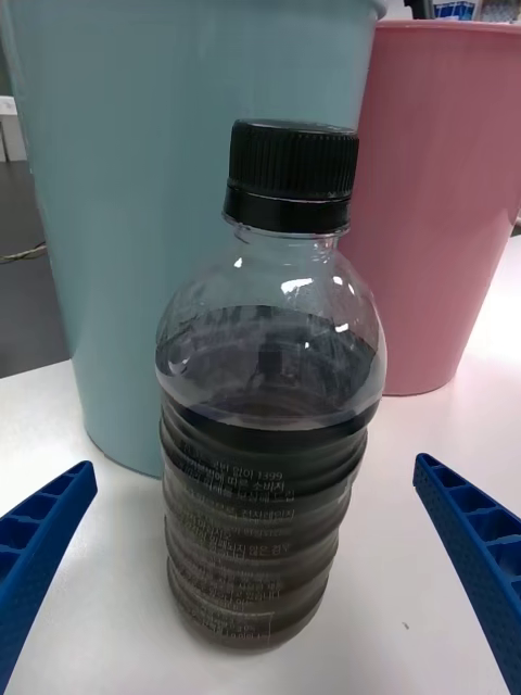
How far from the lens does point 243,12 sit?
126 millimetres

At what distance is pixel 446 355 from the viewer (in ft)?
1.023

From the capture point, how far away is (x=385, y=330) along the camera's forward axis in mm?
287

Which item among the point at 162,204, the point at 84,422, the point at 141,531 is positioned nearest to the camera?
the point at 162,204

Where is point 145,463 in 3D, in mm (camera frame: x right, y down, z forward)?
(-62, 63, 236)

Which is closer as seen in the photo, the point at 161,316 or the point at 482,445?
the point at 161,316

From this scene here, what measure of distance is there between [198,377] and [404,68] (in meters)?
0.200

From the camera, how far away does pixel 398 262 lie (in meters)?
0.261

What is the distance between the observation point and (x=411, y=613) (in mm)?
182

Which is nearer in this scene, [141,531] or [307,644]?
[307,644]

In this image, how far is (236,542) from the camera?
0.416ft

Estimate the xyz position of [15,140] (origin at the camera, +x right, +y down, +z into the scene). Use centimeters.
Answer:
(-296.4, -255.6, 515.9)

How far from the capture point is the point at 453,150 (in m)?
0.223

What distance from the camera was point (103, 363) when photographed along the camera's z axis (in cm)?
20.6

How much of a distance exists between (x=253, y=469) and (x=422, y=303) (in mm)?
206

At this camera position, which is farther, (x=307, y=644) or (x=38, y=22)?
(x=307, y=644)

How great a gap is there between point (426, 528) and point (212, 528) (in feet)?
0.469

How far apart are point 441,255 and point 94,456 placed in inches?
9.42

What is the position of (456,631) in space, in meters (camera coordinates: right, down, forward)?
(0.082, 0.117, 0.175)

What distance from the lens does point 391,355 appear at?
0.298 metres

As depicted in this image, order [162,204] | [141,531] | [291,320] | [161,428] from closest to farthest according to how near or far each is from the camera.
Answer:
[291,320]
[161,428]
[162,204]
[141,531]

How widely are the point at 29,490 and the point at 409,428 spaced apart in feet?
0.772
